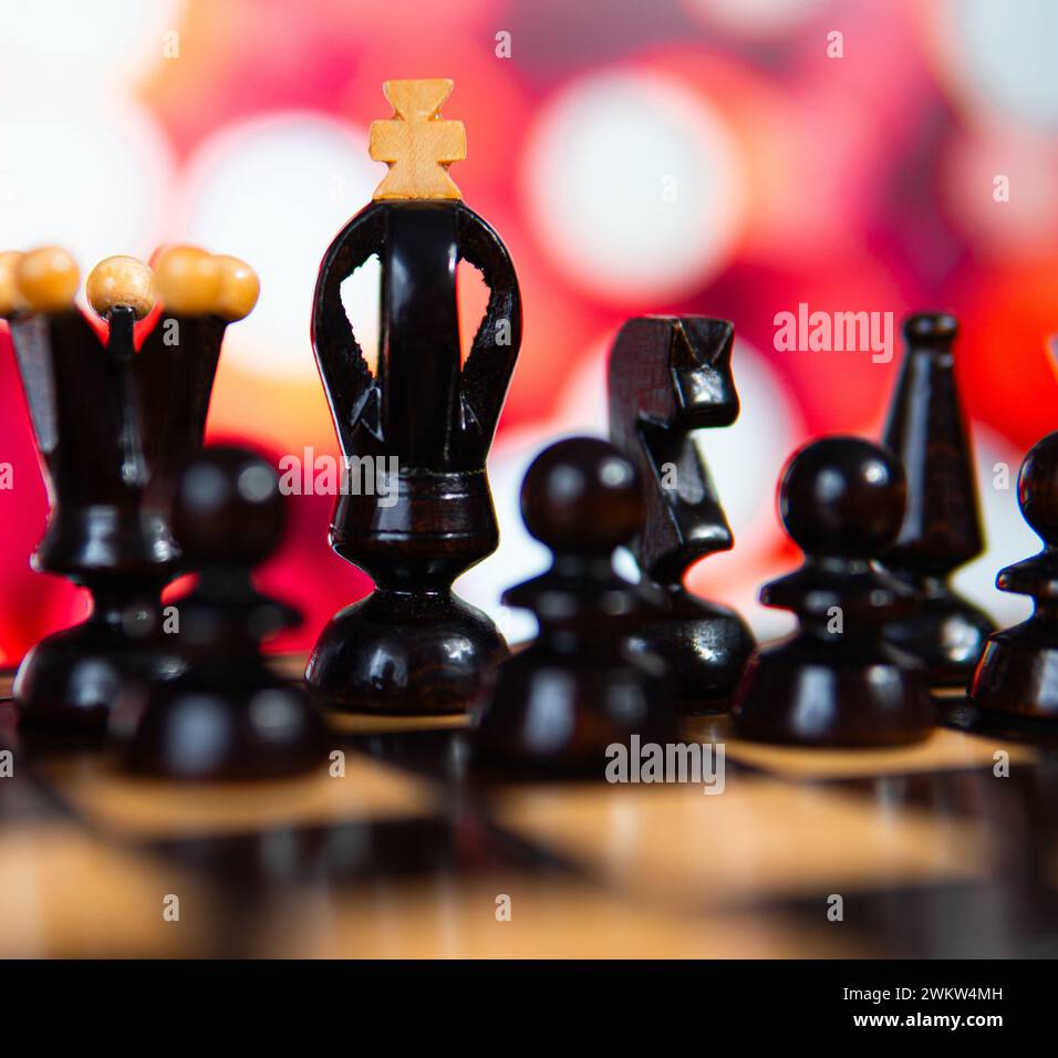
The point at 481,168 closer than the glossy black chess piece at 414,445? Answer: nope
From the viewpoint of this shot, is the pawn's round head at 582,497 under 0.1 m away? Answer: nope
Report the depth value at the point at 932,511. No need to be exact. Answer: ~0.33 m
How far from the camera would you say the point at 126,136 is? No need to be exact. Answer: ~0.36 m
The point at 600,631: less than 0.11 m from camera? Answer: nope
